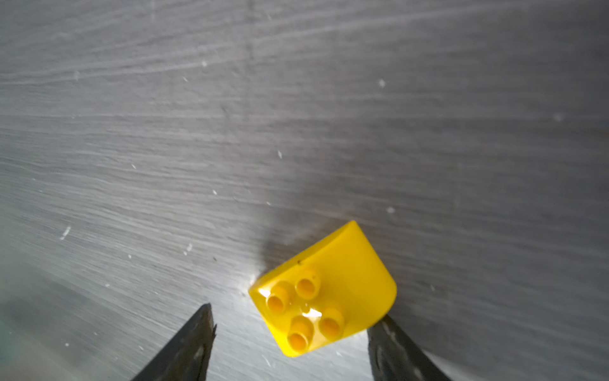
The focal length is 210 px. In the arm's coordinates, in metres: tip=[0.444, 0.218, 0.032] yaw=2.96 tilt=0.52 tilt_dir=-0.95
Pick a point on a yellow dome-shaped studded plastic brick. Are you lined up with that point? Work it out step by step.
Yellow dome-shaped studded plastic brick: pixel (324, 297)
Where the gripper would land: (296, 313)
Error right in the image: about 0.015 m
Error up in the image: about 0.015 m
Image right, in the arm's axes = (cos(yaw), sin(yaw)) = (cos(2.96), sin(2.96)) = (-0.984, 0.181)
Image up, in the arm's axes = (-sin(yaw), cos(yaw)) = (-0.181, -0.984)
Move = error right * image right + error up * image up = 0.015 * (-0.984, 0.181) + 0.015 * (-0.181, -0.984) = (-0.017, -0.012) m
Goal = tip + move = (0.444, 0.218) + (-0.017, -0.012) = (0.427, 0.206) m
Distance to move = sqrt((-0.017)^2 + (-0.012)^2) = 0.021 m
Lined up (within 0.02 m)? 0.021 >= 0.02, so no
